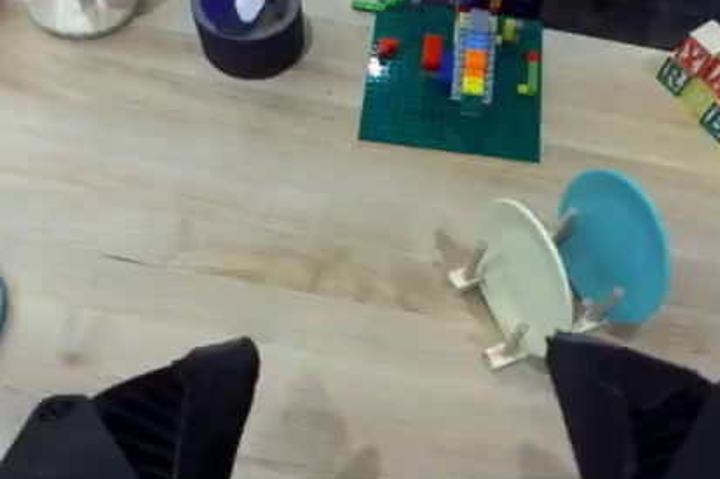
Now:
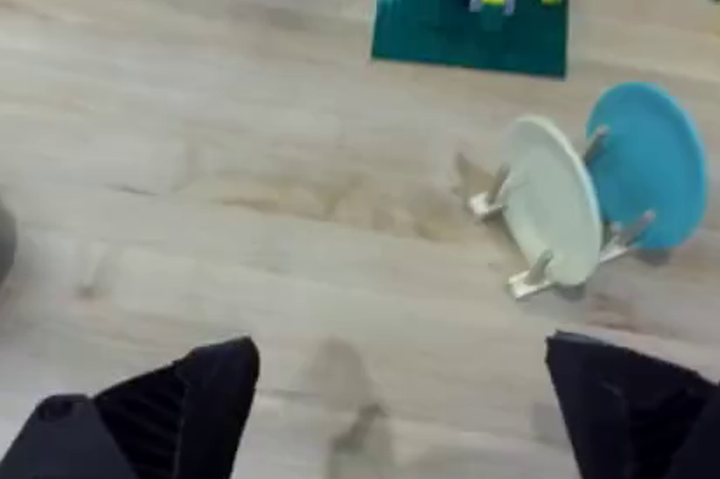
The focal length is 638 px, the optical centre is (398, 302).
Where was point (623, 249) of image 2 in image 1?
[594, 324]
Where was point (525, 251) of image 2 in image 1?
[501, 324]
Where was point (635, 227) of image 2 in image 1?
[605, 303]
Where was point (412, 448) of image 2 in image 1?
out of view
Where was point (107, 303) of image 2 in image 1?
[94, 370]
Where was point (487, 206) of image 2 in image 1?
[465, 280]
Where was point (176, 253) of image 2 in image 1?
[164, 321]
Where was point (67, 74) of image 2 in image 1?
[66, 148]
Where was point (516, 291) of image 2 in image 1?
[493, 362]
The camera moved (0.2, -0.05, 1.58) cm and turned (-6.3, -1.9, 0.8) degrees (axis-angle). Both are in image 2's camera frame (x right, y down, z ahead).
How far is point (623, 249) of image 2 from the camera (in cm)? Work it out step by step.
Same point in image 1: (594, 324)
Lens distortion: small
With the camera's turn undone = (594, 324) rotated by (6.3, 1.9, -0.8) degrees = (618, 251)
Parallax in x = 618 − 623 = -5 px, too small to triangulate
Depth ≈ 46.6 cm
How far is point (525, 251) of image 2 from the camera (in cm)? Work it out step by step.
Same point in image 1: (501, 324)
Lens distortion: small
With the camera's turn undone = (501, 324) rotated by (6.3, 1.9, -0.8) degrees = (523, 252)
Parallax in x = 523 − 525 = -2 px, too small to triangulate
Depth ≈ 47.1 cm
